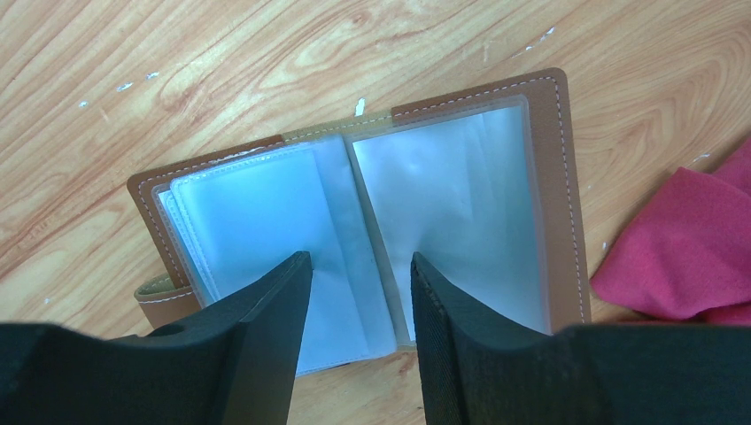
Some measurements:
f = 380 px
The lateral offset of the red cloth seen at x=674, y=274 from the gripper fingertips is 12.4 centimetres right.
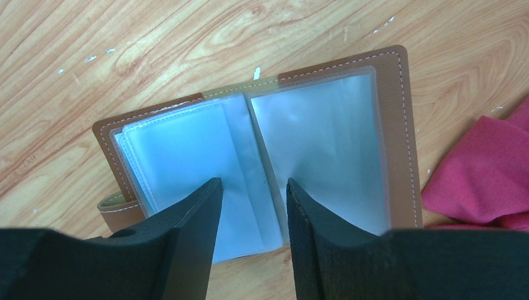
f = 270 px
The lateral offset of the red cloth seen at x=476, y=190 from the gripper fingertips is 12.5 centimetres right.
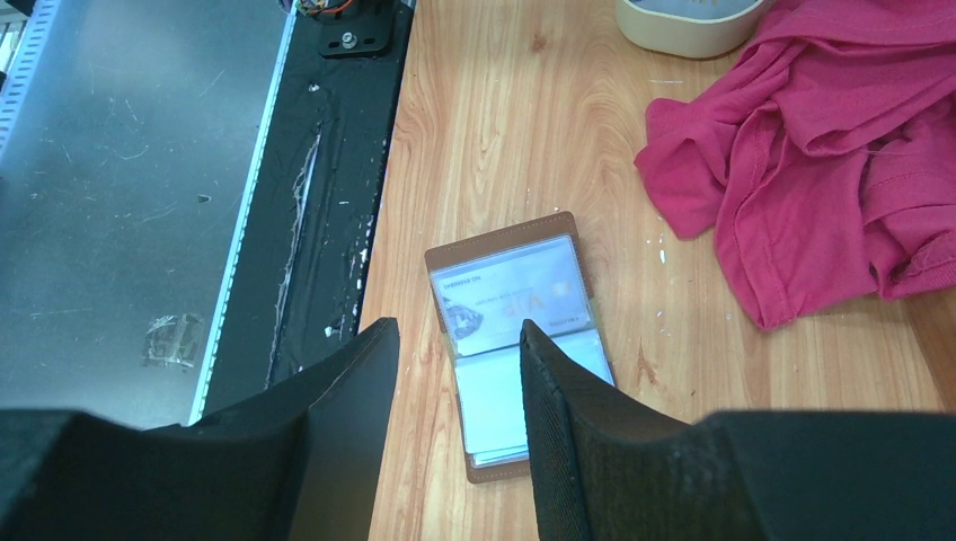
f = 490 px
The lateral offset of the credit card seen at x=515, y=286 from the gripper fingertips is 3.2 centimetres right.
